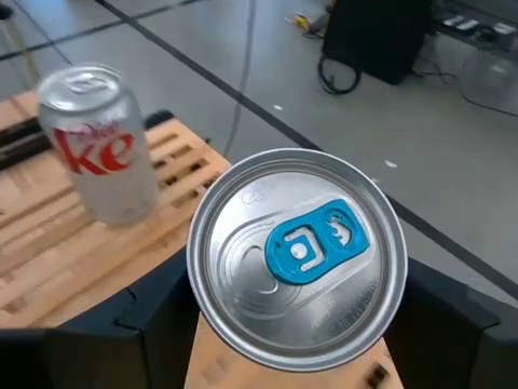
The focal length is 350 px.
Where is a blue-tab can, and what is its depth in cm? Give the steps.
Pixel: (296, 283)
Edge pixels: (188, 260), (406, 260)
Size in pixels = 406 - 188 = 218 px
Actual size ≈ 5.1 cm
Distance from the camera = focal length * actual size / size in pixels = 350 * 5.1 / 218 = 8.2 cm
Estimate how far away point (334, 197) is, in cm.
9.0
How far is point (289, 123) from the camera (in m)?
2.01
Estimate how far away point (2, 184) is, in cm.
54.0
